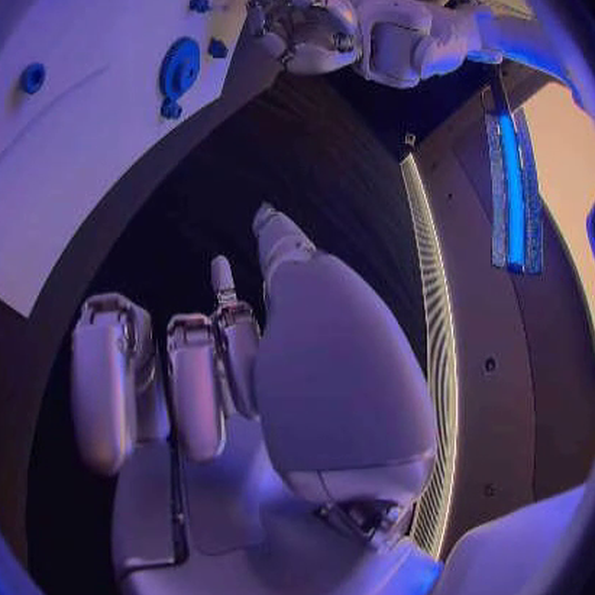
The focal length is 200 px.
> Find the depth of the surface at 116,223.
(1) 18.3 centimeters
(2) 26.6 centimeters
1
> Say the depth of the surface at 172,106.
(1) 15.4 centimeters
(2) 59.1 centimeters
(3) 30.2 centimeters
1
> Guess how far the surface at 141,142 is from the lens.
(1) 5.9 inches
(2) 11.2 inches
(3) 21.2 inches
1
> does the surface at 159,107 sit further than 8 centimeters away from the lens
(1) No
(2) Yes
2
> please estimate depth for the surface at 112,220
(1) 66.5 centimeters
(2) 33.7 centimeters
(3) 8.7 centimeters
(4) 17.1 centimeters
4
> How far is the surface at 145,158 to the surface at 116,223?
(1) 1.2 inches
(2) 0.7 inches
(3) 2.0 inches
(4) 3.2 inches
4
